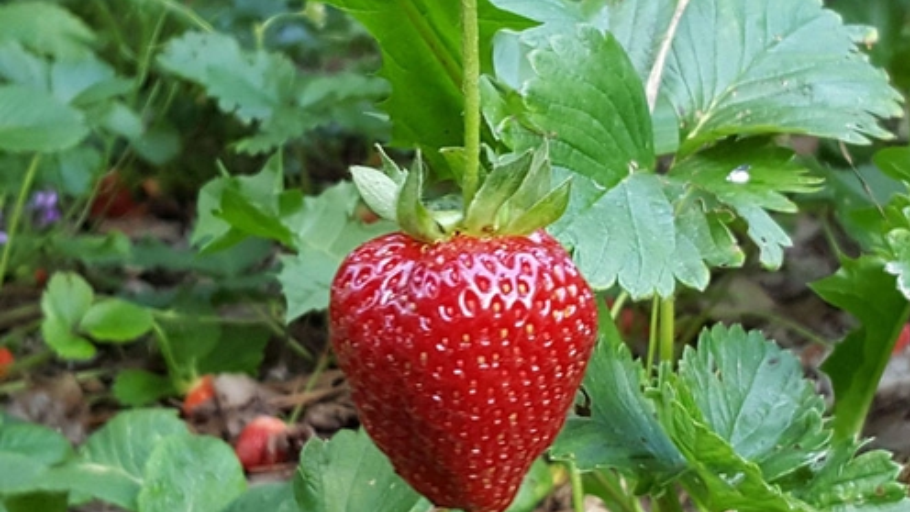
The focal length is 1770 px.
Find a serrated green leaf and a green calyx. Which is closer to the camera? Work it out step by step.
Serrated green leaf: at (782, 450), depth ≈ 25.5 cm
Green calyx: at (487, 208), depth ≈ 22.1 cm
Comparison: 22.1 < 25.5
Answer: green calyx
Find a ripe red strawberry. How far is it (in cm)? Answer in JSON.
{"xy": [463, 356], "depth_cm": 21.5}
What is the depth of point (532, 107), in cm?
25.7
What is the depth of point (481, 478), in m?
0.23
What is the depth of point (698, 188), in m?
0.27
